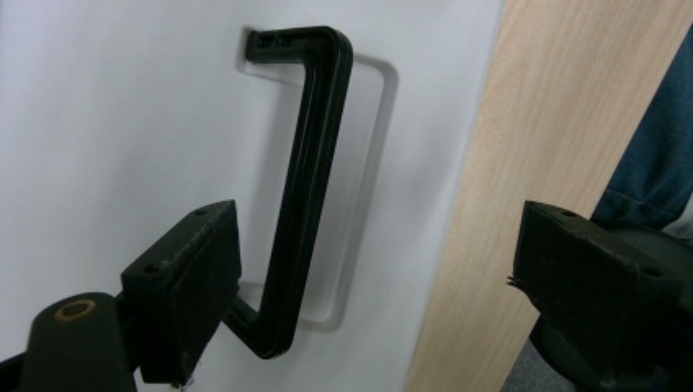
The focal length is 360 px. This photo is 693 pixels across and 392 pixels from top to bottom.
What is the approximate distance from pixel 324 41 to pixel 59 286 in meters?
0.142

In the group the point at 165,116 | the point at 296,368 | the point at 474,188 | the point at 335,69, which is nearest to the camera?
the point at 335,69

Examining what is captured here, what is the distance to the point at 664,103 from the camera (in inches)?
8.74

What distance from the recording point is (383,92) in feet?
0.457

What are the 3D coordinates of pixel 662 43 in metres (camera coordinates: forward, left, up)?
(0.169, -0.151, 0.073)

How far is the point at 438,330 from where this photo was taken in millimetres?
186

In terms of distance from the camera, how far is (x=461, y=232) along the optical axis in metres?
0.179

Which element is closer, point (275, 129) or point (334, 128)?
point (334, 128)

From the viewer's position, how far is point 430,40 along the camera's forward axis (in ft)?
0.451

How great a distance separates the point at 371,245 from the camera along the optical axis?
5.87 inches

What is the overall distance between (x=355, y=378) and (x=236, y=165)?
107 millimetres

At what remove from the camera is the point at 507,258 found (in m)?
0.183

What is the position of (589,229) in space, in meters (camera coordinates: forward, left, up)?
(0.079, -0.055, -0.007)

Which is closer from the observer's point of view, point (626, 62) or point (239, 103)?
point (239, 103)

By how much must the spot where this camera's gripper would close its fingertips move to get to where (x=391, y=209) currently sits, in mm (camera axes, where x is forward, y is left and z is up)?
(34, -9, 2)

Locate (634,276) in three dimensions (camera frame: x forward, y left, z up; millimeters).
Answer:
(64, -53, -15)

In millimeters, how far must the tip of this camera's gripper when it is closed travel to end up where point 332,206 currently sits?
35

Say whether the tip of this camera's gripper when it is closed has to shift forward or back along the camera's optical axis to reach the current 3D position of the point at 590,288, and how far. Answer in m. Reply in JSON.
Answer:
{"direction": "back", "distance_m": 0.040}

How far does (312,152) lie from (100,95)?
8.8cm

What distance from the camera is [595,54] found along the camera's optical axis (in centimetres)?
16.7

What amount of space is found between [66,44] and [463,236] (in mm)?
184

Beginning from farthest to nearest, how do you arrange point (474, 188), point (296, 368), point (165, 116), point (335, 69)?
point (474, 188) > point (296, 368) > point (165, 116) > point (335, 69)

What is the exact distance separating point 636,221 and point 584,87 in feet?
0.607

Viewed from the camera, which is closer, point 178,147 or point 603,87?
point 178,147

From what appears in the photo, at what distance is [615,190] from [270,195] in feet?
0.875

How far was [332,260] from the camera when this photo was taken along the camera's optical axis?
0.488ft

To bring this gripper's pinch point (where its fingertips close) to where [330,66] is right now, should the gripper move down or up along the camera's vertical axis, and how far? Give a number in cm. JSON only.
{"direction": "up", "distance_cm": 4.5}
